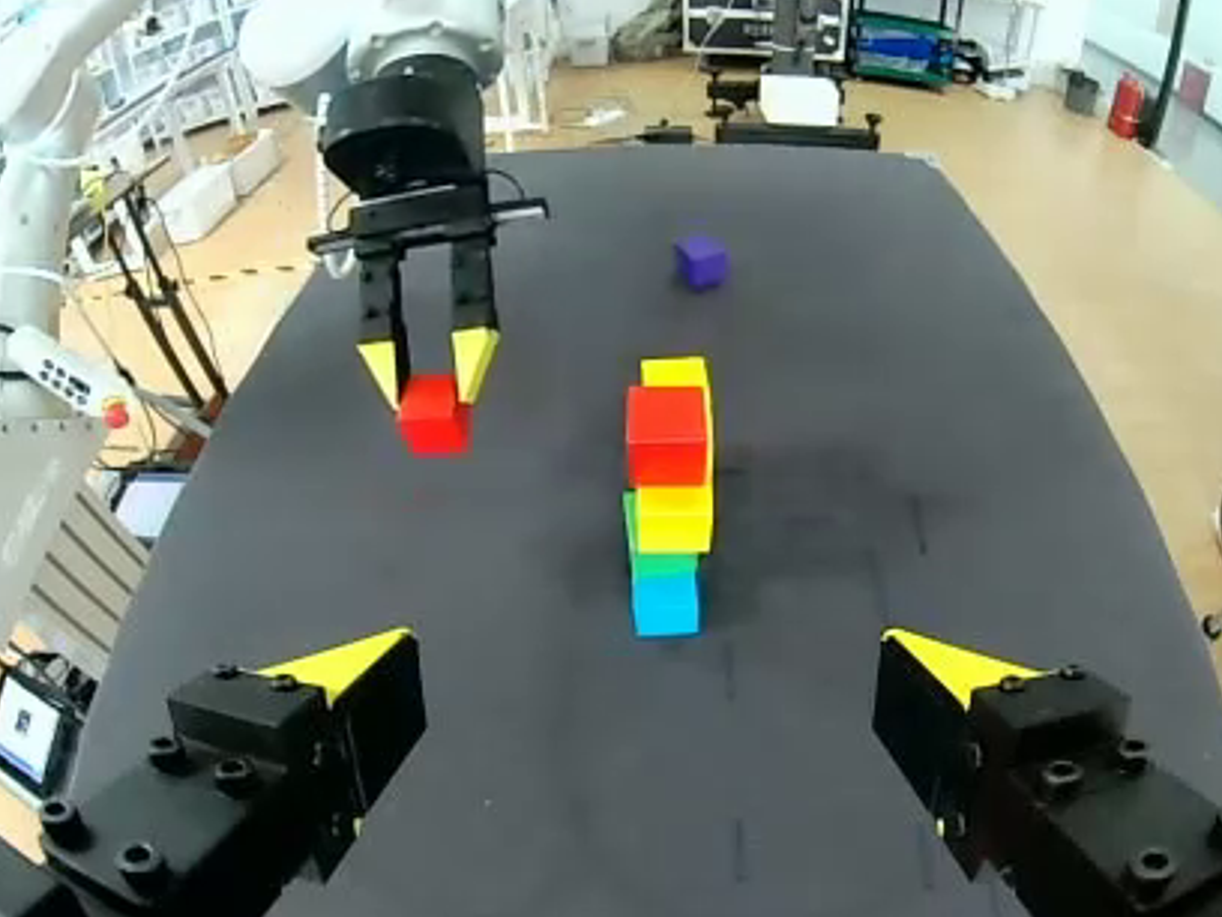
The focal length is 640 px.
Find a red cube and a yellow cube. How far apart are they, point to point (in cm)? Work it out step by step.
Red cube: at (663, 412), depth ~ 24.3 cm
Yellow cube: at (669, 513), depth ~ 25.4 cm
Gap in the image plane ~ 4.1 cm
Depth gap = 25.4 - 24.3 = 1.1 cm
Straight-line distance = sqrt(gap in the image plane**2 + depth gap**2) = sqrt(4.1**2 + 1.1**2) = 4.2 cm
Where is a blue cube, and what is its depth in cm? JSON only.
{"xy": [663, 597], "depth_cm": 28.9}
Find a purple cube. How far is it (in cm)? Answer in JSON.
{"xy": [702, 259], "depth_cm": 48.4}
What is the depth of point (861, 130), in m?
2.27
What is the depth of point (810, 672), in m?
0.28
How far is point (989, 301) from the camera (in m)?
0.50
